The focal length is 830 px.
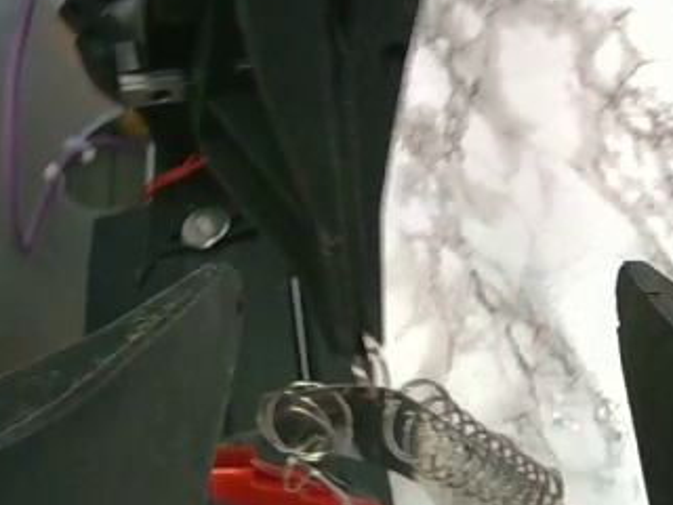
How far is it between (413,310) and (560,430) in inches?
4.18

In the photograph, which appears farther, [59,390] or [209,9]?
[209,9]

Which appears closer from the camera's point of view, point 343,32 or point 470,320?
point 343,32

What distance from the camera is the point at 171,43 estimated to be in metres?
0.219

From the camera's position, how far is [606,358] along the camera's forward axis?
16.30 inches

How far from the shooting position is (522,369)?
425mm

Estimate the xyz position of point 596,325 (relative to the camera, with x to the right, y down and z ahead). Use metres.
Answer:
(0.137, 0.039, 0.426)

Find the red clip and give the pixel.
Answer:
[295,491]

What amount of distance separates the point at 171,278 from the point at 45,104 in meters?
0.224

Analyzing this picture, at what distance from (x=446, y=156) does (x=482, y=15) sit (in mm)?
132

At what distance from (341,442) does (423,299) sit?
0.234 meters

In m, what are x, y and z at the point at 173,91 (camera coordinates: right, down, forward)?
(-0.045, -0.046, 0.238)

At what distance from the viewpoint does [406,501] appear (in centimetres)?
40.6

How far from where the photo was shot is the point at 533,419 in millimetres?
409

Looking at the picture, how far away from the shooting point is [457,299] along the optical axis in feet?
1.505

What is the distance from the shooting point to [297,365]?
468 mm

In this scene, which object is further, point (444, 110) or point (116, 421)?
point (444, 110)

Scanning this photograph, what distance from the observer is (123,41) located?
45.8 cm
